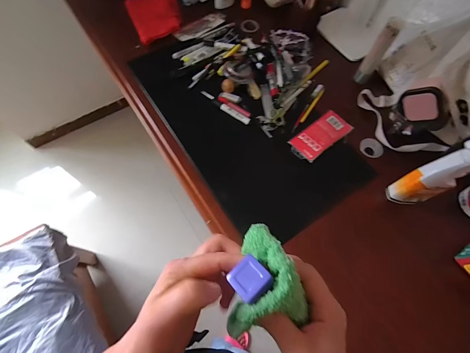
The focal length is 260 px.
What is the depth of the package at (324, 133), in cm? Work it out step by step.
Edges: (296, 155), (343, 118)
True span across the view ≈ 15.7 cm
Span in the image = √((343 - 296)² + (155 - 118)²) = 60 px
Depth = focal length · true span / span in the image = 260 · 15.7 / 60 = 68.0 cm
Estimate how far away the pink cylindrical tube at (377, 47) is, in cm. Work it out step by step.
Edges: (399, 18), (357, 83)
True span across the view ≈ 20.9 cm
Span in the image = √((399 - 357)² + (83 - 18)²) = 77 px
Depth = focal length · true span / span in the image = 260 · 20.9 / 77 = 70.6 cm
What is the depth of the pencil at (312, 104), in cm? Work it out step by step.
Edges: (323, 89), (300, 123)
True span across the view ≈ 11.5 cm
Span in the image = √((323 - 300)² + (123 - 89)²) = 41 px
Depth = focal length · true span / span in the image = 260 · 11.5 / 41 = 72.9 cm
